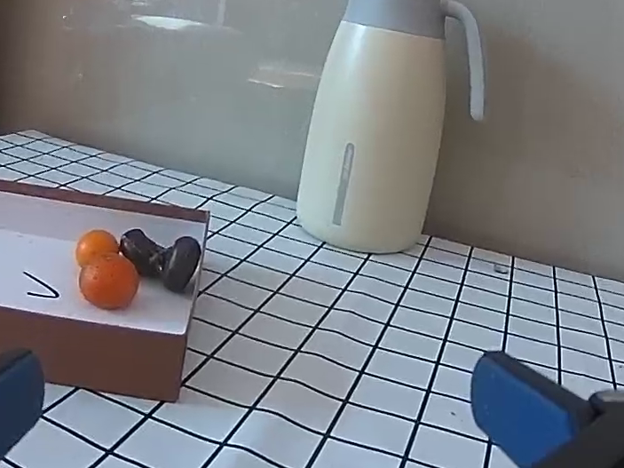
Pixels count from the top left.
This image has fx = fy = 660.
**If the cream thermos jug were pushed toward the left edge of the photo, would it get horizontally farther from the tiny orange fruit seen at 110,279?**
No

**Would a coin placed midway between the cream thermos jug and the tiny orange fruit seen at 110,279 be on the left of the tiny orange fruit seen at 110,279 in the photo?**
No

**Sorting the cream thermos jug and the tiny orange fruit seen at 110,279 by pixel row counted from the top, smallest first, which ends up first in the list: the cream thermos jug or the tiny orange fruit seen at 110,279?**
The cream thermos jug

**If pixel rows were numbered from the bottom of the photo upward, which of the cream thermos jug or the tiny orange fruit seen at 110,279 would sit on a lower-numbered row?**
The tiny orange fruit

